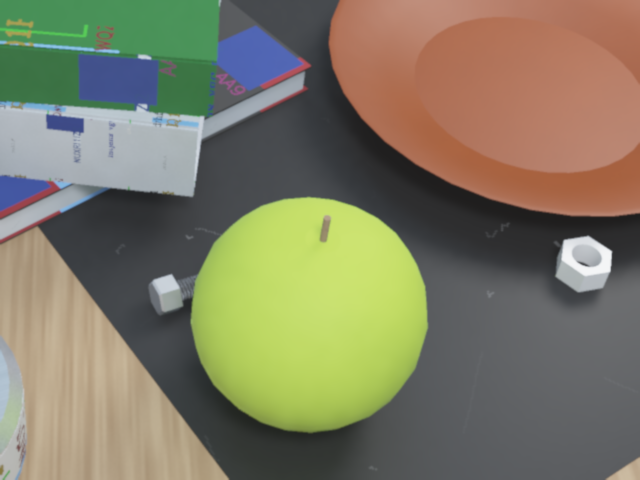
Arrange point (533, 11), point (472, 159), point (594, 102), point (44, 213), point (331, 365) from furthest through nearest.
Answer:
1. point (533, 11)
2. point (594, 102)
3. point (472, 159)
4. point (44, 213)
5. point (331, 365)

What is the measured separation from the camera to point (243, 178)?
1.724ft

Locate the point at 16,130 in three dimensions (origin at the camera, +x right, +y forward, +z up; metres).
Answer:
(-0.113, 0.472, 0.041)

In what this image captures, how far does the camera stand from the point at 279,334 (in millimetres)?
393

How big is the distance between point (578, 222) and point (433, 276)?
7.4 cm

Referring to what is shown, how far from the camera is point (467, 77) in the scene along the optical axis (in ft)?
1.914

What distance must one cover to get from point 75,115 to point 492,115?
0.639ft

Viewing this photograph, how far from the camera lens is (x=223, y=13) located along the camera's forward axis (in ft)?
1.892

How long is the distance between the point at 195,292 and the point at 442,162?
5.72 inches

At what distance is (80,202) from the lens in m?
0.503

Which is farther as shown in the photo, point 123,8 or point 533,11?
point 533,11

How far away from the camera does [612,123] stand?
22.59 inches

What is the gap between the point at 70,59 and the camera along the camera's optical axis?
1.486ft

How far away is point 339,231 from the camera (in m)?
0.409

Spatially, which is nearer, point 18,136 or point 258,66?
point 18,136

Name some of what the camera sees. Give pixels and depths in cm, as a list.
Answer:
- nut (579, 272): 49.9 cm

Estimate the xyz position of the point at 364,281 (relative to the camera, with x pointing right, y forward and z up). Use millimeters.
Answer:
(14, 400, -13)

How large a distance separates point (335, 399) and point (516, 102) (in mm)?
223
